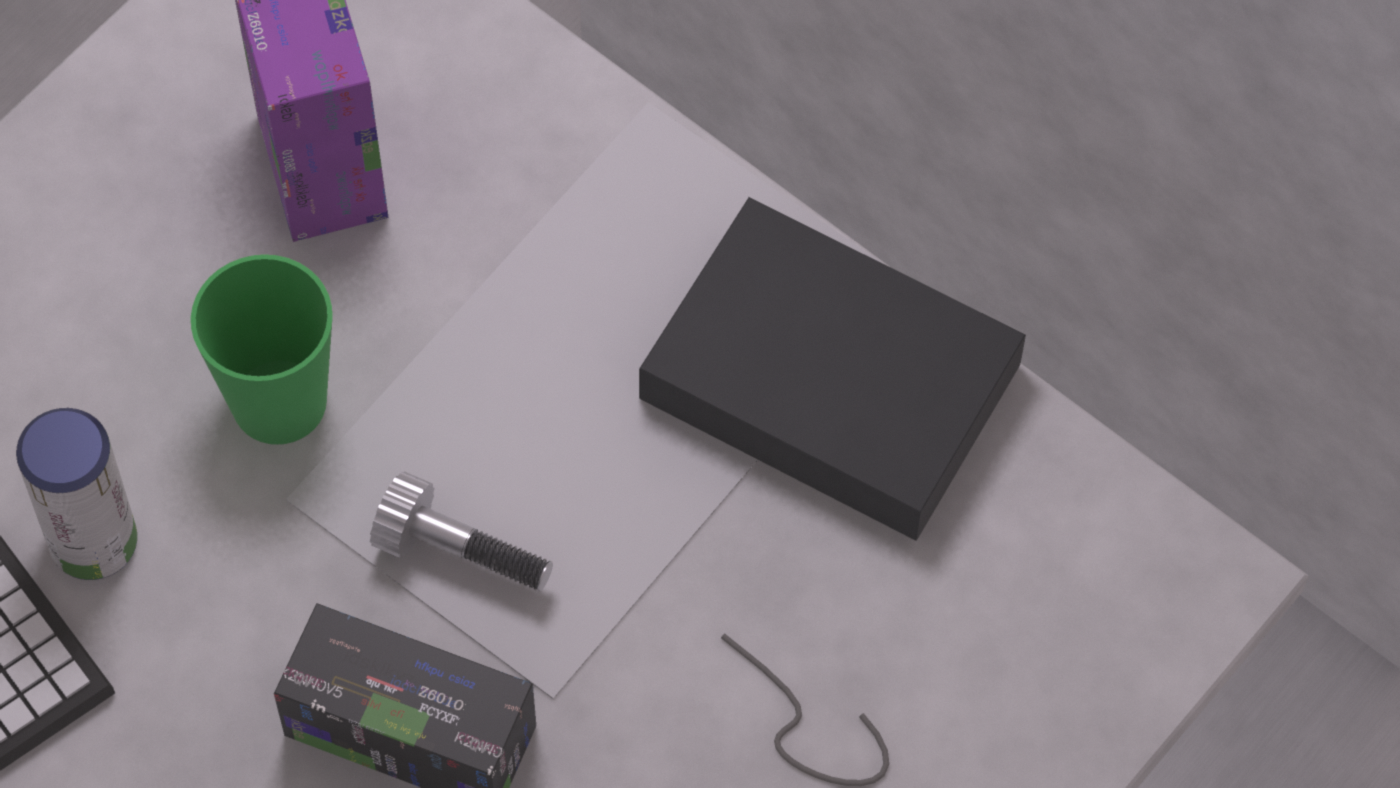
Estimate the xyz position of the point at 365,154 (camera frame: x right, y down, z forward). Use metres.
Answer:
(-0.201, -0.144, 2.315)

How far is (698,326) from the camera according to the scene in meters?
2.312

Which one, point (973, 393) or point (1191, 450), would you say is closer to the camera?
point (973, 393)

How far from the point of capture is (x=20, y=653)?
2.247m

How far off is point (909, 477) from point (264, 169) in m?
0.460

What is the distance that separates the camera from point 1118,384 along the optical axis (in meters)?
2.943

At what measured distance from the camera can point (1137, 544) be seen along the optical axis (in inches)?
90.60

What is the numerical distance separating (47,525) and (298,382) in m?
0.166

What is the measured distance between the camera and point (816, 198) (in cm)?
307.4

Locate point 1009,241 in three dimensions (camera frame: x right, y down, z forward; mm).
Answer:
(232, -114, 2892)

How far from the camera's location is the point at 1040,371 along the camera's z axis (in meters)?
3.022

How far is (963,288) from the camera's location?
118.42 inches

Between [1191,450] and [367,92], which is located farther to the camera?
[1191,450]

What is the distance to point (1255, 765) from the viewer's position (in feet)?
9.623

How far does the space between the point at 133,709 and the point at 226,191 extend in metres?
0.347

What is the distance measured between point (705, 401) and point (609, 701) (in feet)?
0.616

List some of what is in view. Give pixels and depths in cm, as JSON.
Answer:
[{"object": "can", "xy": [77, 493], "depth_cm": 217.3}]

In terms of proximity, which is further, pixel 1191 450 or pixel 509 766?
pixel 1191 450
